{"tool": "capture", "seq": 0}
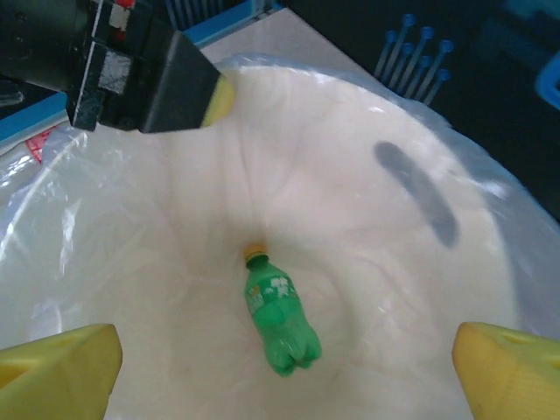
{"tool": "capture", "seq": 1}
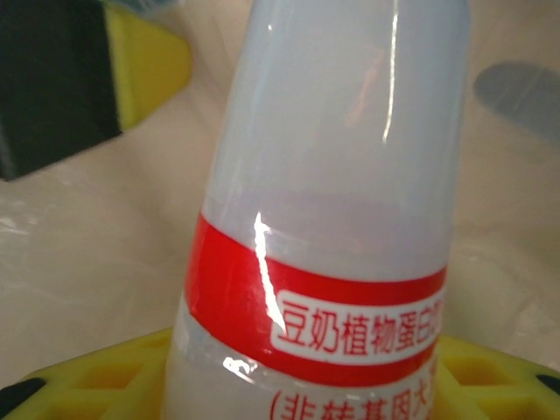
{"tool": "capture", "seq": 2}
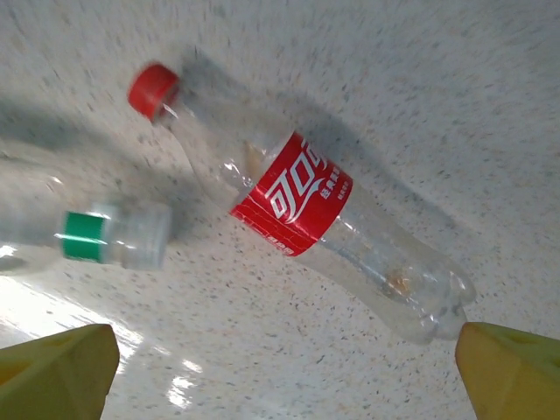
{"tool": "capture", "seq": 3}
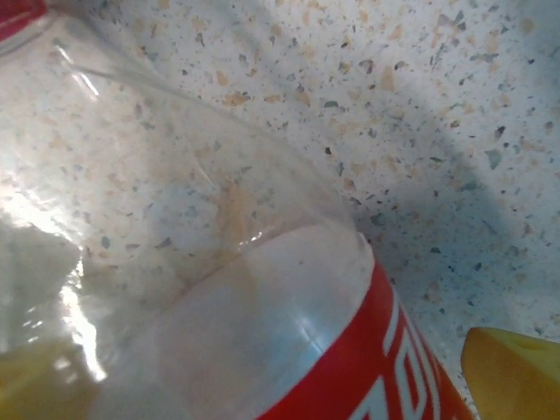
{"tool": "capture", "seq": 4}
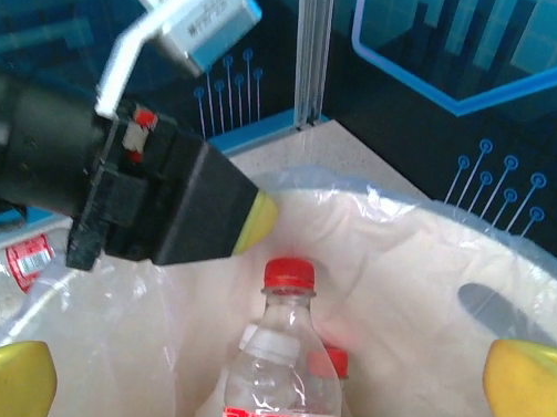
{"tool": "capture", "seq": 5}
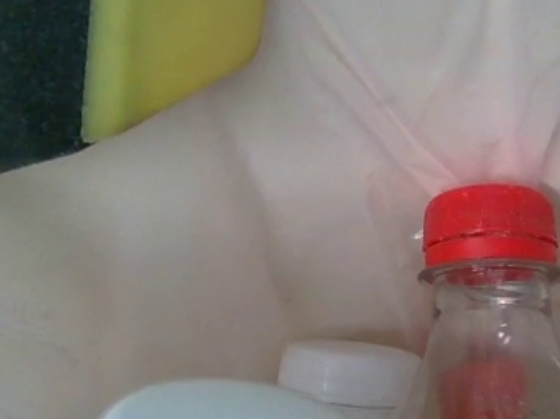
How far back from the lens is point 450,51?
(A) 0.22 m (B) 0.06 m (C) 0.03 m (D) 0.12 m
D
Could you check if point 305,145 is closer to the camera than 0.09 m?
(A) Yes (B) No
B
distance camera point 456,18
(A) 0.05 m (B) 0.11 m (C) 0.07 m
B
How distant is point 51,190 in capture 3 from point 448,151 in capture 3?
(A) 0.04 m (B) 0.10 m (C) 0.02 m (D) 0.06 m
B
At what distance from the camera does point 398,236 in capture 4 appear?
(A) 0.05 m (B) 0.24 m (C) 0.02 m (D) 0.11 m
B
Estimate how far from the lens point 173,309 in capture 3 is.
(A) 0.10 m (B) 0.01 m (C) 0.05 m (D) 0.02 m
A
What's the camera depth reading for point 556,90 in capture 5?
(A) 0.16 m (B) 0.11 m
B
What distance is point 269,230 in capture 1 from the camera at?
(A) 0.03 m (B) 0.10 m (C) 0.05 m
C
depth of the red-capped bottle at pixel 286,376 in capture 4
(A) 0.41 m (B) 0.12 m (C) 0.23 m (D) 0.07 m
C
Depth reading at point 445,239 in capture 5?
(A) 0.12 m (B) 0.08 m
A
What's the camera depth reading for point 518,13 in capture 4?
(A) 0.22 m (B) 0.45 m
B
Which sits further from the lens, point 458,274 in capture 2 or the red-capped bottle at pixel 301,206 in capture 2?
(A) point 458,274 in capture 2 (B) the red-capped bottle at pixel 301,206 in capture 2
A
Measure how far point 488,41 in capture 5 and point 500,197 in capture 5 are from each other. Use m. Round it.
0.03 m
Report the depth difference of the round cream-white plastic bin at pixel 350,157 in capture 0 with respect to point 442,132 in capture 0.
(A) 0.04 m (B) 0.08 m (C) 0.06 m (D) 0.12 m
C
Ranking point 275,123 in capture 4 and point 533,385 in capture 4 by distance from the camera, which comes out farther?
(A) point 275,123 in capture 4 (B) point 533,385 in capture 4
A
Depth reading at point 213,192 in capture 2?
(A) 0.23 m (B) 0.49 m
A
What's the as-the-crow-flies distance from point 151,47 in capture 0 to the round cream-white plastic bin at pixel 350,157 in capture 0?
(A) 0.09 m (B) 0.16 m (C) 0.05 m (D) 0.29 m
B
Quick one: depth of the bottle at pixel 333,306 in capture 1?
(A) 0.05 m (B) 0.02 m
A
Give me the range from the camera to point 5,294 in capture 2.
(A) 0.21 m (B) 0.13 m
A
